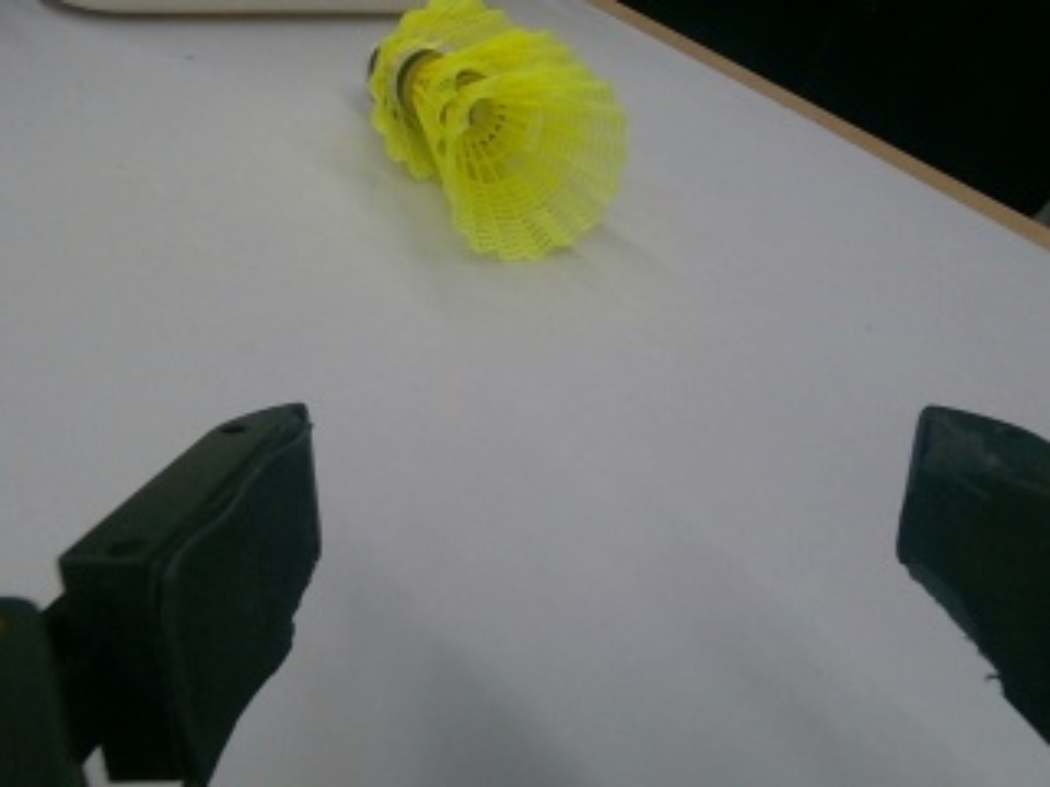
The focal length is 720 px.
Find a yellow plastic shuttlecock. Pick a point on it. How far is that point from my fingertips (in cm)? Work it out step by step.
Where the fingertips would meet: at (603, 434), depth ≈ 11.2 cm
Yellow plastic shuttlecock: at (497, 113), depth ≈ 25.2 cm
Forward = object depth - fingertip depth = 25.2 - 11.2 = 14.0 cm
Right of the fingertips ≈ -2.6 cm
Down from the fingertips ≈ -10.5 cm
Total distance = sqrt(forward^2 + right^2 + down^2) = sqrt(14.0^2 + (-2.6)^2 + (-10.5)^2) = 17.7 cm
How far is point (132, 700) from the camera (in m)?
0.062
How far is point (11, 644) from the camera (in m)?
0.056
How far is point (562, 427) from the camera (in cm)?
18.9
